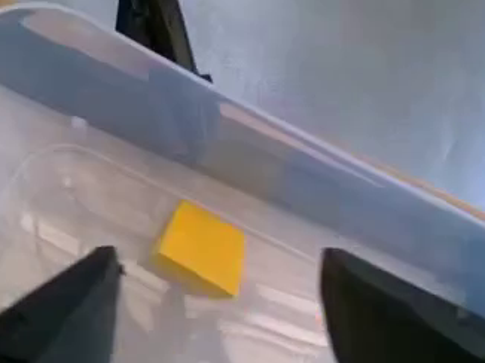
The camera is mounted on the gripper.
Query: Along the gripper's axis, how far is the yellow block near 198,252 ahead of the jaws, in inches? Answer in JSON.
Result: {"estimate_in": 2.9}
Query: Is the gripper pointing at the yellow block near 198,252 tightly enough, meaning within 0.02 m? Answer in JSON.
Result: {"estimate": false}
